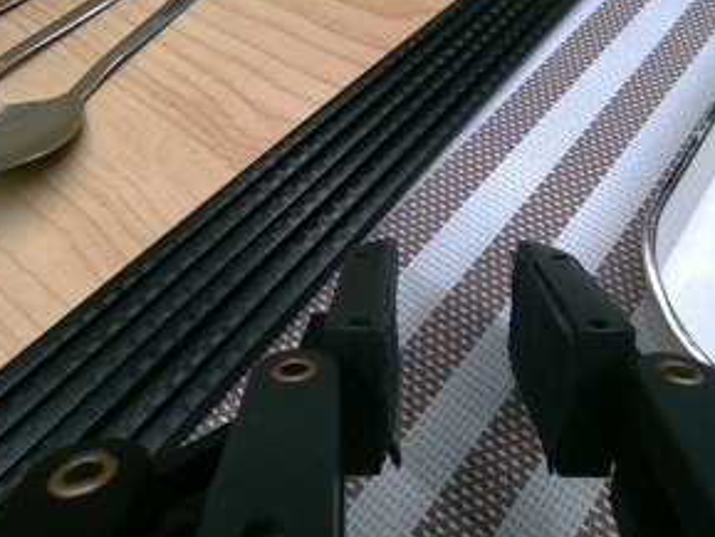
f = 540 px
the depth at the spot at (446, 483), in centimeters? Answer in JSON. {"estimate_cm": 9.6}
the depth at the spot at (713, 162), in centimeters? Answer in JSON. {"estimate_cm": 11.9}
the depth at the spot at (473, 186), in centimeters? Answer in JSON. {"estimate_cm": 13.0}
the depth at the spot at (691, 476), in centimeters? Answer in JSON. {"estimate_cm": 4.7}
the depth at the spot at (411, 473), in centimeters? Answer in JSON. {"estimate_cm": 9.7}
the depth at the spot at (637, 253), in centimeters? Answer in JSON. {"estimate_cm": 11.7}
